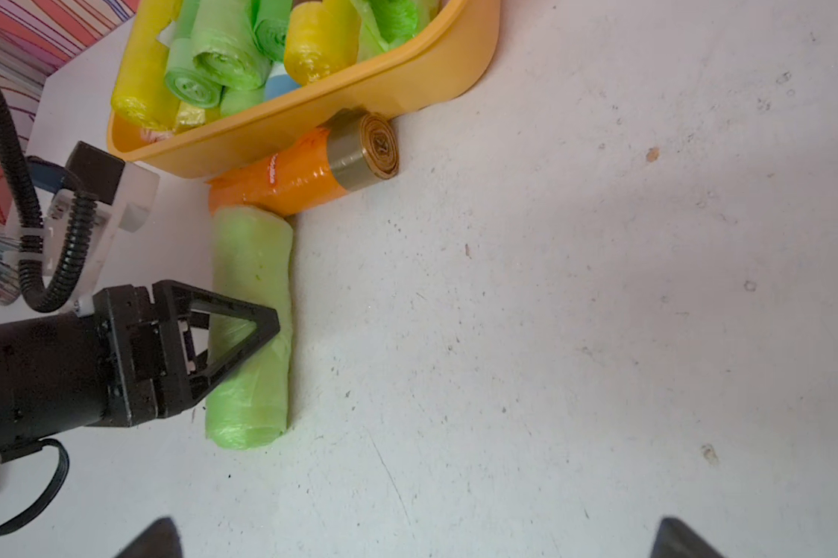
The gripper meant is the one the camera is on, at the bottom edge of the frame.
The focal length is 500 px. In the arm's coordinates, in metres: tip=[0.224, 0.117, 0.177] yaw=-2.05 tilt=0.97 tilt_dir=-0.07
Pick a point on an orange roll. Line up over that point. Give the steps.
Orange roll: at (296, 175)
Where the gripper would land: (600, 514)
Gap right in the image ≈ -0.169 m
Gap up in the image ≈ 0.195 m
Image right, in the arm's axes = (cos(yaw), sin(yaw)) = (cos(-2.05), sin(-2.05)) = (-0.461, -0.887)
Image up, in the arm's axes = (-sin(yaw), cos(yaw)) = (0.887, -0.461)
Move = gap right × image right + gap up × image up = -0.169 × (-0.461, -0.887) + 0.195 × (0.887, -0.461) = (0.251, 0.060) m
New position = tip + move = (0.224, 0.117) + (0.251, 0.060) = (0.475, 0.177) m
Length of the move = √(0.251² + 0.060²) = 0.258 m
Already lined up (within 0.02 m)? 0.258 ≥ 0.02, so no
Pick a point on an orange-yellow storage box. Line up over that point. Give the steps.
Orange-yellow storage box: at (421, 71)
Where the gripper would land: (600, 514)
Gap right in the image ≈ -0.062 m
Gap up in the image ≈ 0.221 m
Image right, in the arm's axes = (cos(yaw), sin(yaw)) = (cos(-2.05), sin(-2.05)) = (-0.461, -0.887)
Image up, in the arm's axes = (-sin(yaw), cos(yaw)) = (0.887, -0.461)
Move = gap right × image right + gap up × image up = -0.062 × (-0.461, -0.887) + 0.221 × (0.887, -0.461) = (0.225, -0.047) m
New position = tip + move = (0.224, 0.117) + (0.225, -0.047) = (0.449, 0.070) m
Length of the move = √(0.225² + (-0.047)²) = 0.230 m
Already lined up (within 0.02 m)? 0.230 ≥ 0.02, so no
